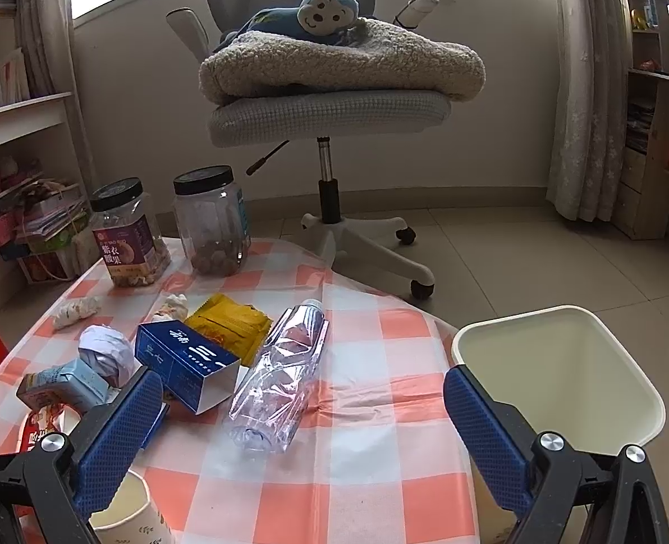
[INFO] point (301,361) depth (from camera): 30.0 cm
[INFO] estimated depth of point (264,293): 46.9 cm
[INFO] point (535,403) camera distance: 44.7 cm
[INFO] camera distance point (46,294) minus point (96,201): 59.8 cm
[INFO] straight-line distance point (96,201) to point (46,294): 100.4 cm
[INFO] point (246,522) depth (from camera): 20.6 cm
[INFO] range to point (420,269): 82.7 cm
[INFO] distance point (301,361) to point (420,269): 58.5 cm
